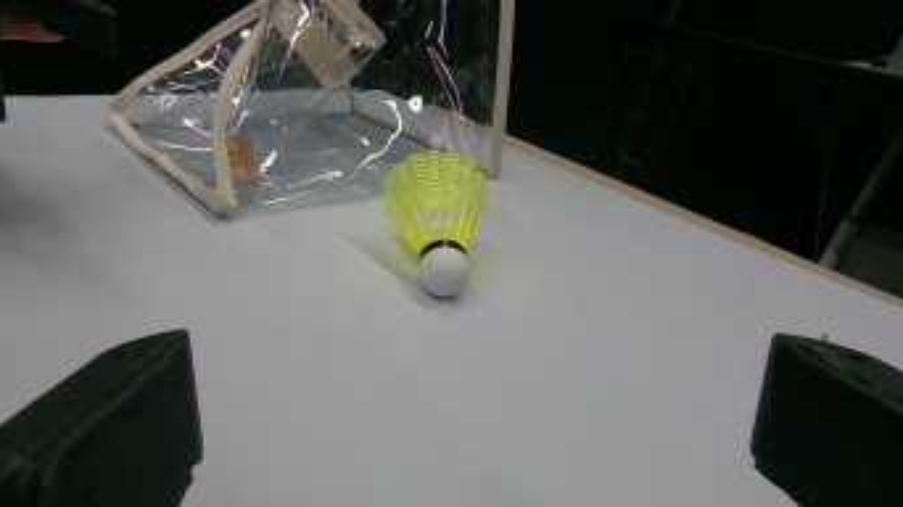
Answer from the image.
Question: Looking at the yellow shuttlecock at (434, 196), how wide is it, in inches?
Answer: Around 1.9in across.

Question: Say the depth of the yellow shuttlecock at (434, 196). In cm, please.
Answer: I'd say 32.5cm.

